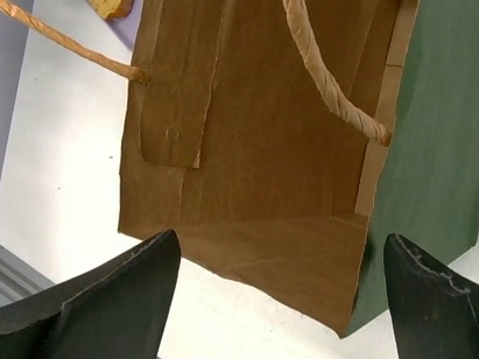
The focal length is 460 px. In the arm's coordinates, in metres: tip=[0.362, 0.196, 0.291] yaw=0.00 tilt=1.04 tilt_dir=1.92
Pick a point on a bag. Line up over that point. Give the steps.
Bag: pixel (238, 161)
Where the gripper would land: (455, 229)
Gap right in the image ≈ -0.079 m
Gap up in the image ≈ 0.040 m
Image right, in the arm's axes = (cos(yaw), sin(yaw)) = (cos(0.00), sin(0.00)) = (1.000, 0.000)
Image up, in the arm's axes = (-sin(yaw), cos(yaw)) = (0.000, 1.000)
Move = gap right * image right + gap up * image up = -0.079 * (1.000, 0.000) + 0.040 * (0.000, 1.000) = (-0.079, 0.040) m
Goal = tip + move = (0.362, 0.196) + (-0.079, 0.040) = (0.283, 0.236) m
Distance to move = sqrt((-0.079)^2 + 0.040^2) = 0.089 m
Lined up before the move (within 0.02 m)? 0.089 >= 0.02, so no
